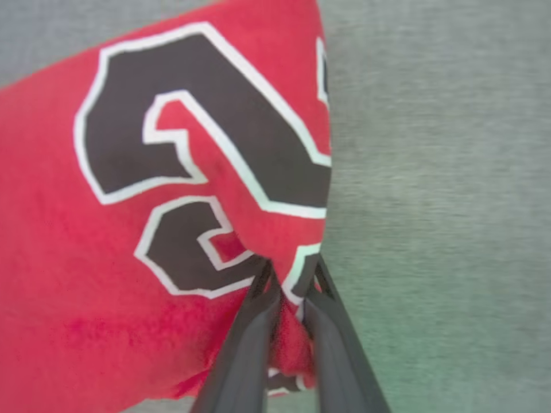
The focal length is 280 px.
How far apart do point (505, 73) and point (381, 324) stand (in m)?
0.117

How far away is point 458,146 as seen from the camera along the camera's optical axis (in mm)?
110

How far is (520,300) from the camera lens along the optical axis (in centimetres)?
10.4

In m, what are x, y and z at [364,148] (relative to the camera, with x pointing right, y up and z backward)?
(0.037, 0.024, -0.115)

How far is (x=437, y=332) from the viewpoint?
108mm

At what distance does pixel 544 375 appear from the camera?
10.2cm

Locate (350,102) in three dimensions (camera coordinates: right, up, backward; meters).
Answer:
(0.032, 0.044, -0.118)

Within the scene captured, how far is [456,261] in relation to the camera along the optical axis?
10.8 centimetres

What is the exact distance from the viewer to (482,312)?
0.106 m

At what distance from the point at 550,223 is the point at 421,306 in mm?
60

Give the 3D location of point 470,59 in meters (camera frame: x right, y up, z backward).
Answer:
(0.083, 0.062, -0.114)

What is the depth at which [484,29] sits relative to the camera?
4.54 inches

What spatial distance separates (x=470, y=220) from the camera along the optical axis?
0.108m

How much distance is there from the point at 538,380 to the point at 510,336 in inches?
0.83

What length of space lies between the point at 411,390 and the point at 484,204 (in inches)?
3.12

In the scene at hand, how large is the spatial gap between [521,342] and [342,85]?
0.125 m

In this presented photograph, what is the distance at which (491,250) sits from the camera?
10.6cm

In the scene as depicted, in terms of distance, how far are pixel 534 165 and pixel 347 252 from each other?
0.083 m
